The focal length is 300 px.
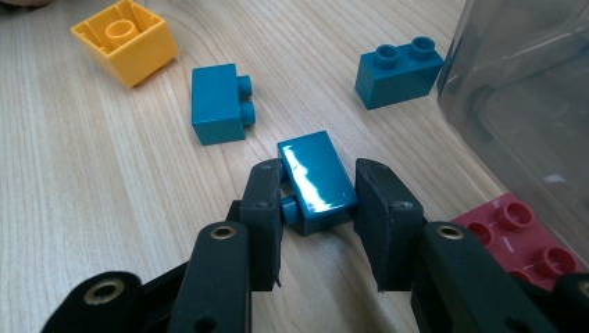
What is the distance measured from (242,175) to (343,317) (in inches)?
2.48

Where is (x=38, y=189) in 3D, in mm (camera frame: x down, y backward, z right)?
(9, -122, -104)

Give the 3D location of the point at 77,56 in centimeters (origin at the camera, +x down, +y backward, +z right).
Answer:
(-6.0, -16.2, -11.7)

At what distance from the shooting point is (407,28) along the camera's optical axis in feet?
0.537

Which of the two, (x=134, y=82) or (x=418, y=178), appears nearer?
(x=418, y=178)

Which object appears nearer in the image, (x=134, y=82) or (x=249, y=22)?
(x=134, y=82)

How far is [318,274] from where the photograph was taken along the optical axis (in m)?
0.101

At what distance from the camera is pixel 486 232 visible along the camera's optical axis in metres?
0.094

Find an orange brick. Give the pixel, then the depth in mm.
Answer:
[127,42], 139 mm

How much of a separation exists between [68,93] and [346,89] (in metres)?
0.137

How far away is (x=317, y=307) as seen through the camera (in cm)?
9.6

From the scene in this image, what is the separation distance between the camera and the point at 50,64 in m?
0.160

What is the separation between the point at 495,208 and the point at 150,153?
0.436 ft

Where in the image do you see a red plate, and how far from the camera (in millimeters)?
[523, 235], 94 millimeters

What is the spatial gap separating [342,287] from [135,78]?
130 mm

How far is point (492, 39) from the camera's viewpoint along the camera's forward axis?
0.093 m

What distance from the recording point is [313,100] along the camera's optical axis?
139mm

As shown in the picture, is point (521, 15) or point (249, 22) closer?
point (521, 15)

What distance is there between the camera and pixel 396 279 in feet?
0.242

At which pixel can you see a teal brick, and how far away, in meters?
[317,182], 0.090 meters
